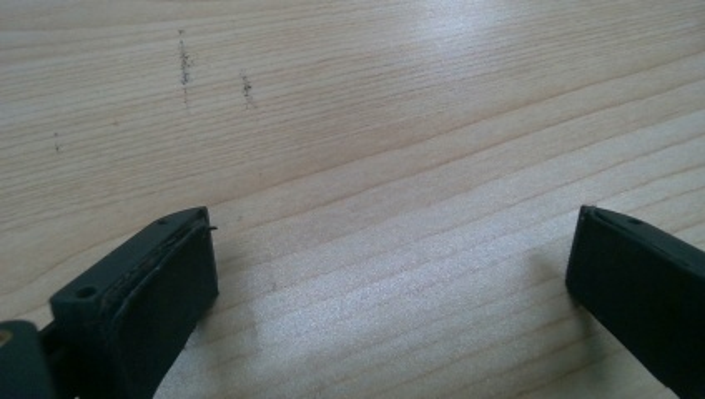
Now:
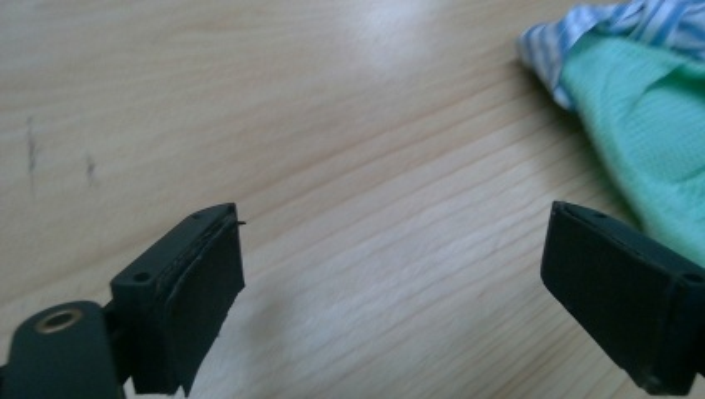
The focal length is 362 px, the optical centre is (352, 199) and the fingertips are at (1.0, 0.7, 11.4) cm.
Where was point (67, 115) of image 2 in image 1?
[219, 30]
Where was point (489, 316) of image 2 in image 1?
out of view
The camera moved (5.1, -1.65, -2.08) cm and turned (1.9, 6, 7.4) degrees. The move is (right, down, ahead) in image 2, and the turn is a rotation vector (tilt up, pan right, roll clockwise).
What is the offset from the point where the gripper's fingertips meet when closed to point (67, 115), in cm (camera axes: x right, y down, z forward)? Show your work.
Same point in image 1: (219, 30)
Lens distortion: small
With the camera's turn undone = (219, 30) rotated by (-1.9, -6, -7.4) degrees = (155, 58)
Shift in x = 155 - 67 = 88 px
Pixels from centre = 155 - 352 = -197 px
Depth = (focal length * move right - pixels from centre * move ahead) / shift = (362 * 5.1 - (-197) * (-2.08)) / 88 = (1846.2 - 409.76) / 88 = 1436.44 / 88 = 16.3 cm
Right of the camera ≈ -13.0 cm
Down from the camera ≈ -3.9 cm
From the fingertips = (right, down, depth) - fingertips = (-13.0, -3.9, 16.3) - (1.0, 0.7, 11.4) = (-14.0, -4.6, 4.9) cm
Between the fingers? no
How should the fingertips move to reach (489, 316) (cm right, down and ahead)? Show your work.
Same point in image 1: out of view, so can't triangulate
Depth ≈ 12.1 cm
Right of the camera = (x - centre x) * depth / focal length = (489 - 352) * 12.1 / 362 = 4.6 cm
Down from the camera = (y - centre y) * depth / focal length = (316 - 199) * 12.1 / 362 = 3.9 cm
From the fingertips = (right, down, depth) - fingertips = (4.6, 3.9, 12.1) - (1.0, 0.7, 11.4) = (3.6, 3.2, 0.7) cm
Between the fingers? no
